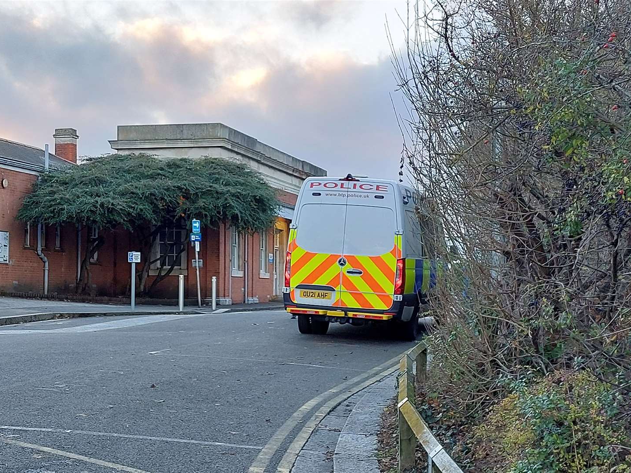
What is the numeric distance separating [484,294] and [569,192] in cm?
132

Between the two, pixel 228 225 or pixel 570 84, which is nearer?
pixel 570 84

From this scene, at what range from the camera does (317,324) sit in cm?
1467

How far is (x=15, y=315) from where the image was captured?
17642mm

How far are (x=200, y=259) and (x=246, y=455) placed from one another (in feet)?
77.9

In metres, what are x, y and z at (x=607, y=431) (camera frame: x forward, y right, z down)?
(4.13, 1.56, 1.04)

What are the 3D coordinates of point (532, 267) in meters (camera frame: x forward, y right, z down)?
(5.82, 1.63, 0.23)

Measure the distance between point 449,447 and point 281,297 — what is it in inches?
1267

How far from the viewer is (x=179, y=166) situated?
2852 cm

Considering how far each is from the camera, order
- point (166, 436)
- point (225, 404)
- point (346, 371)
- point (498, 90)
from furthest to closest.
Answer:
1. point (346, 371)
2. point (225, 404)
3. point (166, 436)
4. point (498, 90)

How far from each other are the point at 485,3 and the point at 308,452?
3938 mm

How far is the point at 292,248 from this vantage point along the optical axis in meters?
13.4

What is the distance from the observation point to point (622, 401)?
4.34m

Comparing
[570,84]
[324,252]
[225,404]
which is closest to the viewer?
[570,84]

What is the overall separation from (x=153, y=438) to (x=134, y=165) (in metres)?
22.7

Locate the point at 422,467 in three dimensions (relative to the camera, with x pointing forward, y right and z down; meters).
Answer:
(5.40, 0.75, 1.62)

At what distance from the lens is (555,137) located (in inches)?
182

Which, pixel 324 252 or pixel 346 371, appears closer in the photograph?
pixel 346 371

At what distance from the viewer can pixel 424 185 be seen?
6.63m

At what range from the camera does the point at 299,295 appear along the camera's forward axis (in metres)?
13.3

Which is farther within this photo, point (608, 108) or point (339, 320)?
point (339, 320)

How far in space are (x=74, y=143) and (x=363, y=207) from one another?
2583 cm

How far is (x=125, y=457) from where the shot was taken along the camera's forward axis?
19.7 ft
